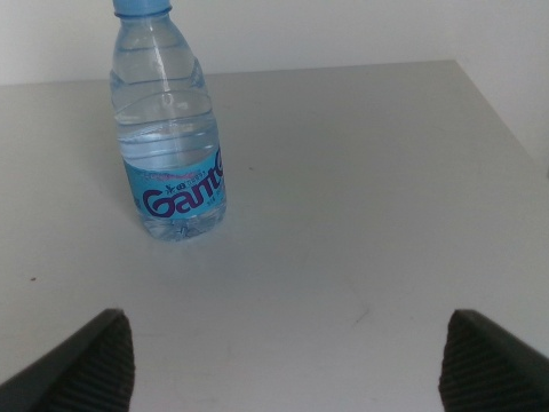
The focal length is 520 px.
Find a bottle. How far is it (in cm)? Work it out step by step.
Position in the image: (161, 102)
Edges: (117, 127), (210, 105)
Size in the image = √((210 - 117)² + (127 - 105)²) = 96 px
Physical size ≈ 6.1 cm
Distance from the camera = focal length × physical size / size in the image = 520 × 6.1 / 96 = 33.0 cm
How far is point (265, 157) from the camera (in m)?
0.46
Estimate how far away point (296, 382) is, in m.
0.26
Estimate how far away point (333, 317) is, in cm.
29.8
